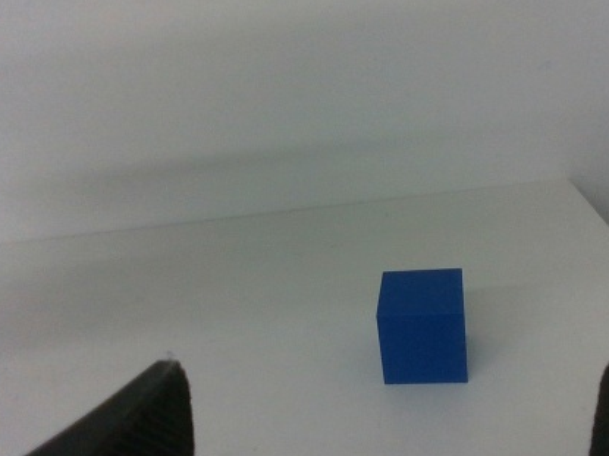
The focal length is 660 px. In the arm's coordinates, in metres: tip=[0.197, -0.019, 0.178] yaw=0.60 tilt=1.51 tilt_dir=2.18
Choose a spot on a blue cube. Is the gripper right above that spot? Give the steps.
Blue cube: pixel (421, 327)
Where the gripper would land: below the image
Error right in the image ≈ 0.016 m
Error up in the image ≈ 0.224 m
Image right, in the arm's axes = (cos(yaw), sin(yaw)) = (cos(0.60), sin(0.60)) = (0.825, 0.565)
Image up, in the arm's axes = (-sin(yaw), cos(yaw)) = (-0.565, 0.825)
Move = error right × image right + error up × image up = 0.016 × (0.825, 0.565) + 0.224 × (-0.565, 0.825) = (-0.113, 0.194) m
Target = tip + move = (0.197, -0.019) + (-0.113, 0.194) = (0.084, 0.175) m
Length of the move = √((-0.113)² + 0.194²) = 0.225 m
Lined up (within 0.02 m)? 0.225 ≥ 0.02, so no
